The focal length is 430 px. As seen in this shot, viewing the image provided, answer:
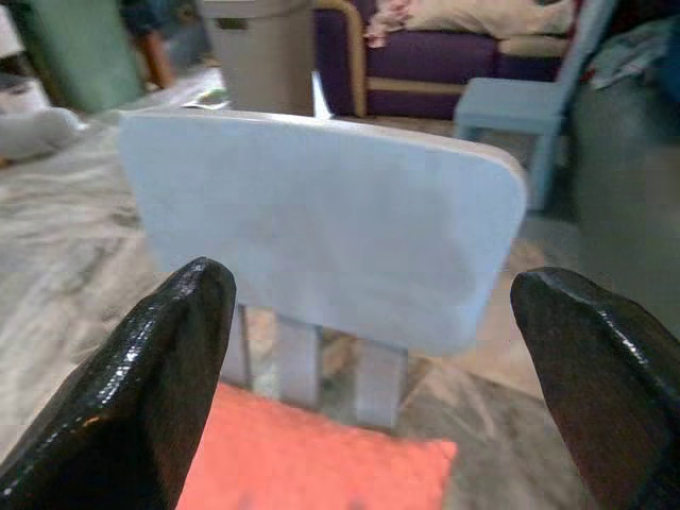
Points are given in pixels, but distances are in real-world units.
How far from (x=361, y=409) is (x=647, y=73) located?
2.903 feet

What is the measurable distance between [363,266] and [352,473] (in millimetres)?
187

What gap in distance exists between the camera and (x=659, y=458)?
0.060m

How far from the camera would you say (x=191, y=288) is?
0.082 metres

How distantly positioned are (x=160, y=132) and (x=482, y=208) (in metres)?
0.254

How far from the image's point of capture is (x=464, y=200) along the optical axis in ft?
0.907

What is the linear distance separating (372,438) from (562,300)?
1.210ft

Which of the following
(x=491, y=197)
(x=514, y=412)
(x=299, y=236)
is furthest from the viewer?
(x=514, y=412)

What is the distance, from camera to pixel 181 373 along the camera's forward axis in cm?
7.1

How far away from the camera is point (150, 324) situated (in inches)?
2.75

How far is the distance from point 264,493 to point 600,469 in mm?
349

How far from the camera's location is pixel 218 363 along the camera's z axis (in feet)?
0.309

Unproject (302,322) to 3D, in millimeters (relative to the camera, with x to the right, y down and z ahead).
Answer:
(-33, 66, 408)

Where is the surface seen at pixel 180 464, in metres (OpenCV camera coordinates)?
(-0.026, 0.036, 0.072)

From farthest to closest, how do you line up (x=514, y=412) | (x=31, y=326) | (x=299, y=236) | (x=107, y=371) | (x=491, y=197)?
(x=31, y=326) → (x=514, y=412) → (x=299, y=236) → (x=491, y=197) → (x=107, y=371)

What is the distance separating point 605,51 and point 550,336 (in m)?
1.122

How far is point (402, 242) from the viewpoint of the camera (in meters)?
0.310

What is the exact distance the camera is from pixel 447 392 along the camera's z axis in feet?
2.811

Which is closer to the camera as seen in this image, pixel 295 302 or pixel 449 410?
pixel 295 302

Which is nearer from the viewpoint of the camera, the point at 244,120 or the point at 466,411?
the point at 244,120

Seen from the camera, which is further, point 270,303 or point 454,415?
point 454,415

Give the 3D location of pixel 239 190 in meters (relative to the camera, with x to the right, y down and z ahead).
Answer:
(-0.078, -0.049, 0.342)

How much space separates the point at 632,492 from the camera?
6.6 centimetres
